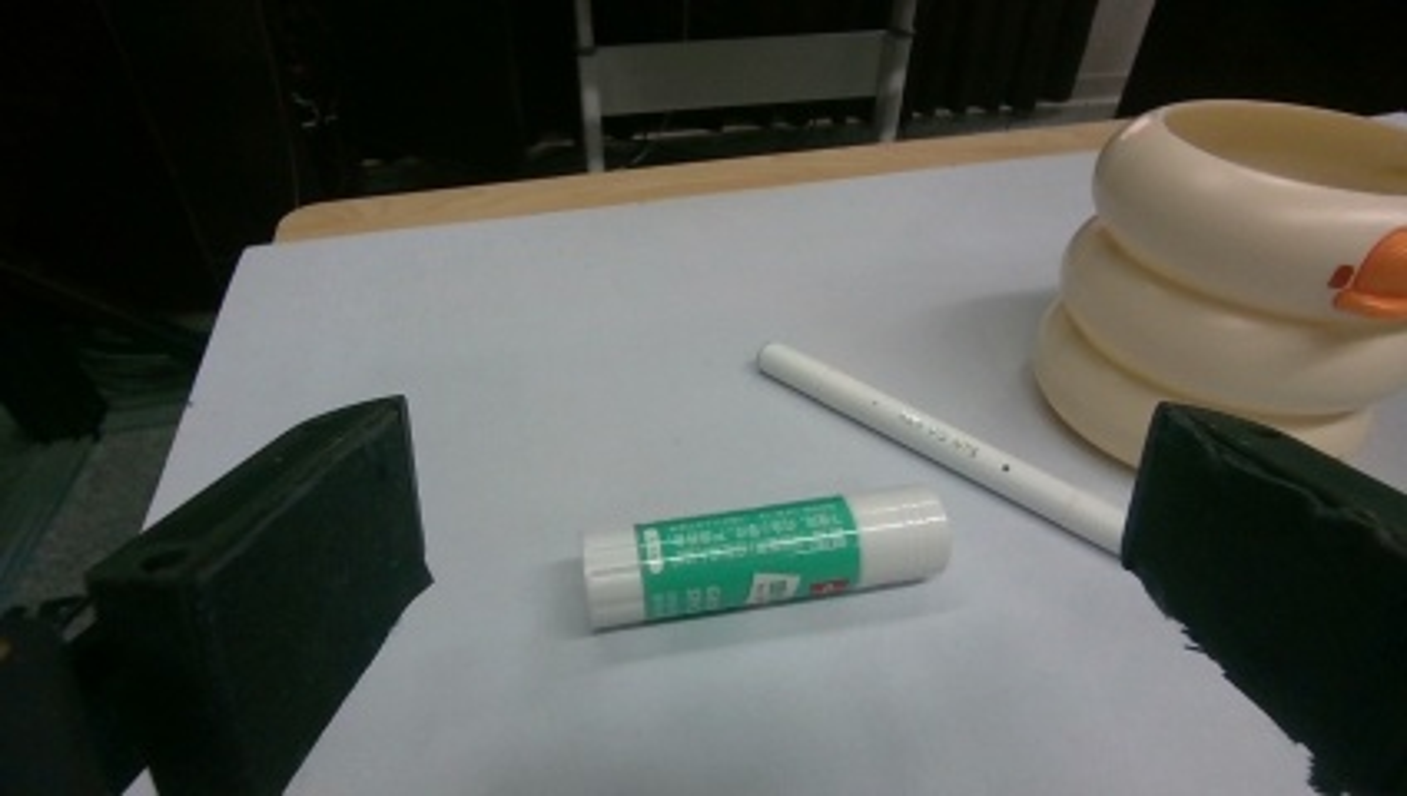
What would you say the width of the green glue stick at column 764, row 552 is? No need to be exact. Around 3 cm, I'd say.
Measure the cream ringed cup at column 1239, row 270 to the white stick at column 930, row 442, straight line. No need to be exact. My estimate is 10 cm.
Checking: how far is the green glue stick at column 764, row 552 from my camera right now? No need to be exact. Its depth is about 18 cm.
Looking at this photo, what's the depth of the white stick at column 930, row 442? No need to be exact. The white stick at column 930, row 442 sits about 24 cm away.
